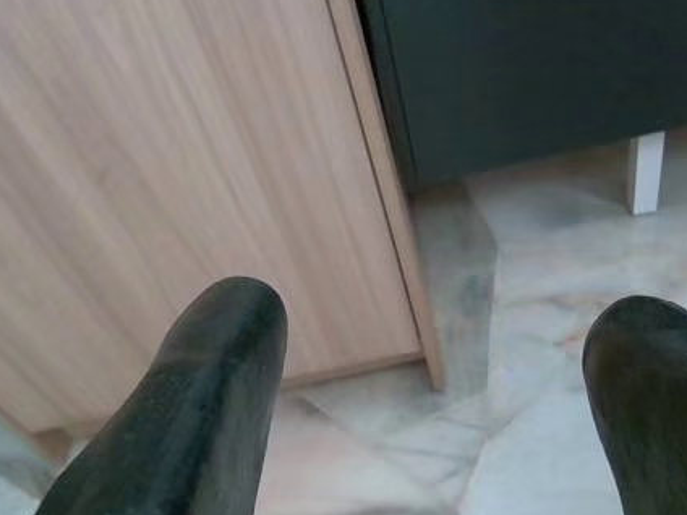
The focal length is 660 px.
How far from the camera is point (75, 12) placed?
54.0cm

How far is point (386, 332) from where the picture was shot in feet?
2.659

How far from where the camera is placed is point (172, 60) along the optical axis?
0.569 meters

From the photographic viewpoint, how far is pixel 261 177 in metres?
0.649

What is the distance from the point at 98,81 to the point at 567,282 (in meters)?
0.705

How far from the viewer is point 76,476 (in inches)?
2.45

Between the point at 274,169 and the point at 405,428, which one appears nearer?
the point at 274,169

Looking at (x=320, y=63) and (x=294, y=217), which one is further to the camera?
(x=294, y=217)

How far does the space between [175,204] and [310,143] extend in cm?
15.1

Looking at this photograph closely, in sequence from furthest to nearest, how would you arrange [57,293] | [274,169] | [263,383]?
[57,293]
[274,169]
[263,383]

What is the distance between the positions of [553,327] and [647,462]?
0.889 metres

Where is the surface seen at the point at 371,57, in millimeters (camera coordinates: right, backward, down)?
(33, -760, -227)

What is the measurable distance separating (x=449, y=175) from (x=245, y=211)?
0.307 m

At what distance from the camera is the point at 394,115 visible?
0.804 metres

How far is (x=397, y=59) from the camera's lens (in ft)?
2.476

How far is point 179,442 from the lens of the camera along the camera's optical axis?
0.209 feet

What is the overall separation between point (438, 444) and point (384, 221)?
323mm

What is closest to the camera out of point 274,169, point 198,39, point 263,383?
point 263,383

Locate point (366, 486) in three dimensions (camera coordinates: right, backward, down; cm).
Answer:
(3.0, -81.4, 28.9)

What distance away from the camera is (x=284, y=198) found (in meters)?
0.668

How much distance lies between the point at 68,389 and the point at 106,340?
0.370 feet

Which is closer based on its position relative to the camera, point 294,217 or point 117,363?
point 294,217

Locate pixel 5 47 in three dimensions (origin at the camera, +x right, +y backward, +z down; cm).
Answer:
(-27.1, -55.8, -16.8)
